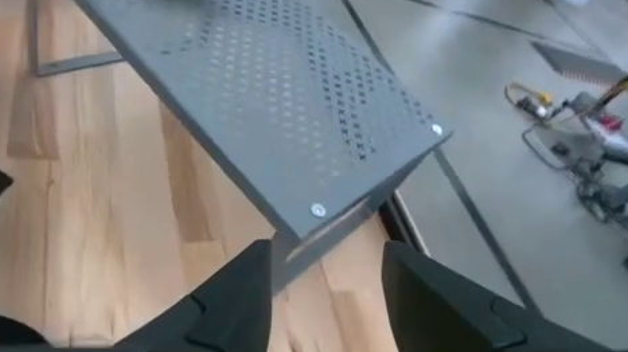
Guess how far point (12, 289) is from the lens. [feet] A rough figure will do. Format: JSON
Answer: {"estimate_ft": 1}
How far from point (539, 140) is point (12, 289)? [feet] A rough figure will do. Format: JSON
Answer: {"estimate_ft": 11}
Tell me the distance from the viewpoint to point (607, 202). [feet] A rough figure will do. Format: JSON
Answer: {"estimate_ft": 9}
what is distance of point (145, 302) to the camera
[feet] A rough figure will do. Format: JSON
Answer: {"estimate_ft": 1}
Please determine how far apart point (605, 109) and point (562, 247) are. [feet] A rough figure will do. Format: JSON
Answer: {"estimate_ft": 5}
